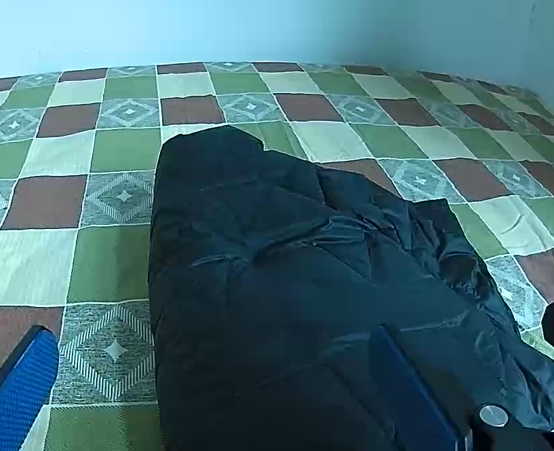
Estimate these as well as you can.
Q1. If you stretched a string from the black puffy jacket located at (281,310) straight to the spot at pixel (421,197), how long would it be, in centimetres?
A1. 36.0 centimetres

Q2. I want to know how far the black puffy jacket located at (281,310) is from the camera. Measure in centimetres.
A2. 24.1 centimetres

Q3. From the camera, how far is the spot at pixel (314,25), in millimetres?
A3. 849 millimetres

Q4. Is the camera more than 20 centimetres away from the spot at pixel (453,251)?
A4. Yes

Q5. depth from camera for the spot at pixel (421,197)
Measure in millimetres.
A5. 535 millimetres

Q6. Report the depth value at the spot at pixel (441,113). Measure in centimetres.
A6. 75.6 centimetres

